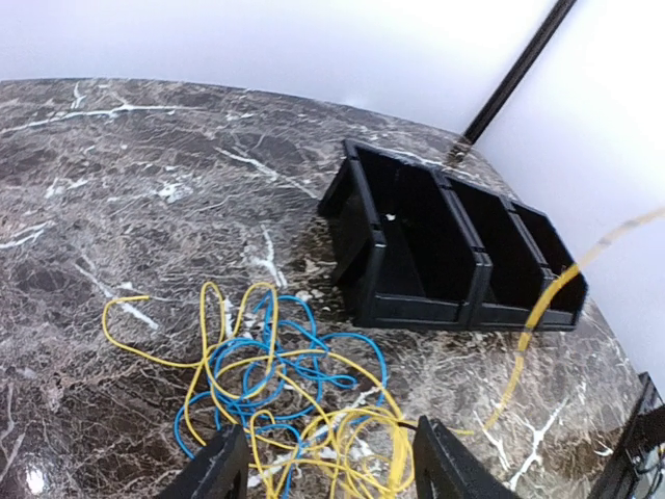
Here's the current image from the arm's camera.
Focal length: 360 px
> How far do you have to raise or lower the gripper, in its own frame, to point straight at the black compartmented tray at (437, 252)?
down by 5.8 cm
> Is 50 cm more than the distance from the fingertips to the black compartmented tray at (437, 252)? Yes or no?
yes
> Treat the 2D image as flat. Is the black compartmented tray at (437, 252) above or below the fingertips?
above
